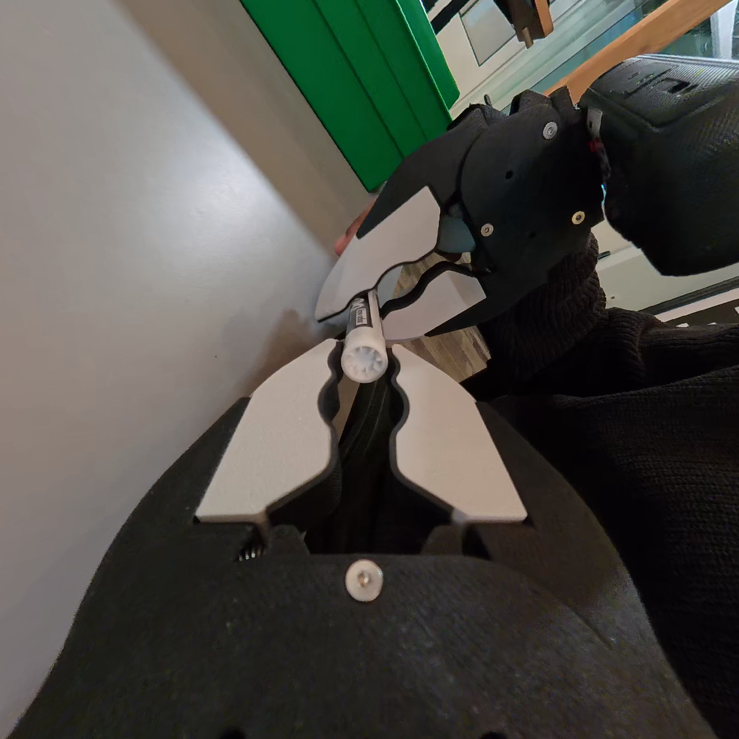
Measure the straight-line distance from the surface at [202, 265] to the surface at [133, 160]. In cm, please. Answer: 5.3
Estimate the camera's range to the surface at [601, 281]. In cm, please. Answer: 272.7
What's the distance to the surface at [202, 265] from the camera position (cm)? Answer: 15.5
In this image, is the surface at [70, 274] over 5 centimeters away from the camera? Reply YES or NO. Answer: YES
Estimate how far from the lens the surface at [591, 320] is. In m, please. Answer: 0.296
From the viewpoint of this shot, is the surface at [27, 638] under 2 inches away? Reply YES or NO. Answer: NO
